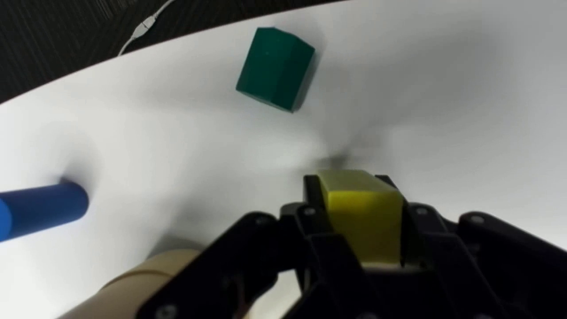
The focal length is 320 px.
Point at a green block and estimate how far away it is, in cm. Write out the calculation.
Position in the image: (275, 66)
Edge pixels: (263, 102), (288, 33)
Span in the image = √((288 - 263)² + (102 - 33)²) = 73 px
Real span ≈ 4.2 cm
Distance from the camera = focal length × real span / span in the image = 320 × 4.2 / 73 = 18.4 cm
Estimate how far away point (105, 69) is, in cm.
23.6
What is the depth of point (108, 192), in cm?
24.2
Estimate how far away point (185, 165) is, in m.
0.234
